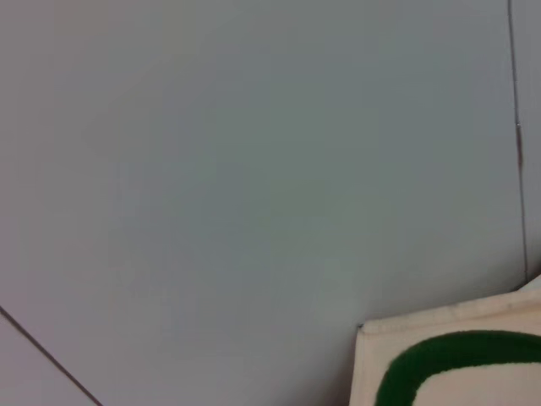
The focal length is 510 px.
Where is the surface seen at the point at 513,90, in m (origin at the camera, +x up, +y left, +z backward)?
(0.089, -0.193, -0.404)

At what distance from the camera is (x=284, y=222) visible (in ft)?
1.247

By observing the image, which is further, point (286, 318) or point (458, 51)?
point (286, 318)

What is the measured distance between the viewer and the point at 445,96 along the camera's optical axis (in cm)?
38.2

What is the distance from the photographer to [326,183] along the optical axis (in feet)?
1.240

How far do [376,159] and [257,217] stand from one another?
0.100 meters

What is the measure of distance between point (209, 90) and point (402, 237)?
0.713 ft

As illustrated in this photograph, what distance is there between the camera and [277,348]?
438mm

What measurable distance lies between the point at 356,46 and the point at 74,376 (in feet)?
0.969

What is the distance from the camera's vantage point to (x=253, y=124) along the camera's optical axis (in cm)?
33.3

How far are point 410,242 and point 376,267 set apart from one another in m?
0.036

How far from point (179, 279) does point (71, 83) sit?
15.3 centimetres

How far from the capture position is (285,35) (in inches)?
12.34

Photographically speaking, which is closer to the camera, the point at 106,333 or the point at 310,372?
the point at 106,333

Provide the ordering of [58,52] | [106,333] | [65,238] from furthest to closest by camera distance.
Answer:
[106,333]
[65,238]
[58,52]

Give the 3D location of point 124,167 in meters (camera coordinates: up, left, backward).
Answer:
(0.023, 0.084, -0.311)

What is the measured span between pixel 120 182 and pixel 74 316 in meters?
0.099

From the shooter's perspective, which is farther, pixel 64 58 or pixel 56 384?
pixel 56 384

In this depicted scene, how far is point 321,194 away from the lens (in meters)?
0.381

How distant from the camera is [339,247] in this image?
1.355ft

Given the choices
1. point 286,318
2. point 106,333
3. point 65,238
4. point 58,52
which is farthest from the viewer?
point 286,318

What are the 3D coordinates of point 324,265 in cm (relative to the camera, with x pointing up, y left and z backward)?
(-4.8, -4.8, -41.5)

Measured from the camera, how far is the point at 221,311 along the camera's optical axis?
395 mm
